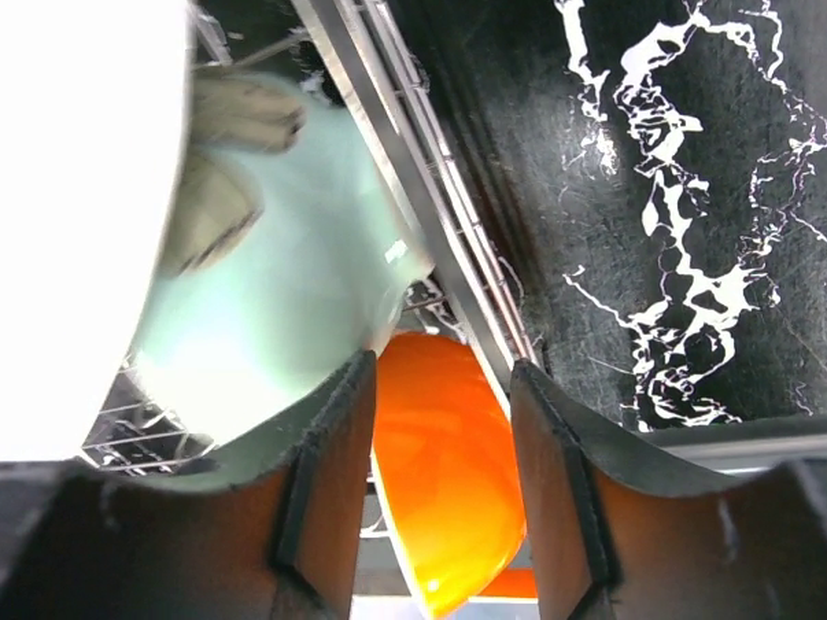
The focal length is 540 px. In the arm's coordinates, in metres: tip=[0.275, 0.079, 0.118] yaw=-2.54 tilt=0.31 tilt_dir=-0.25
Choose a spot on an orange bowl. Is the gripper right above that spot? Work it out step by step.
Orange bowl: pixel (443, 449)
Where the gripper would land: (491, 193)
Gap right in the picture ~ 0.001 m
Gap up in the picture ~ -0.044 m
Picture right, in the arm's axes = (cos(yaw), sin(yaw)) = (cos(-2.54), sin(-2.54)) = (-0.824, -0.566)
Picture up, in the arm's axes = (-sin(yaw), cos(yaw)) = (0.566, -0.824)
Move = gap right * picture right + gap up * picture up = 0.001 * (-0.824, -0.566) + (-0.044) * (0.566, -0.824) = (-0.026, 0.036) m
Goal = tip + move = (0.275, 0.079) + (-0.026, 0.036) = (0.249, 0.115) m
Length of the move = sqrt((-0.026)**2 + 0.036**2) = 0.044 m
Lined up (within 0.02 m)? 0.044 >= 0.02, so no
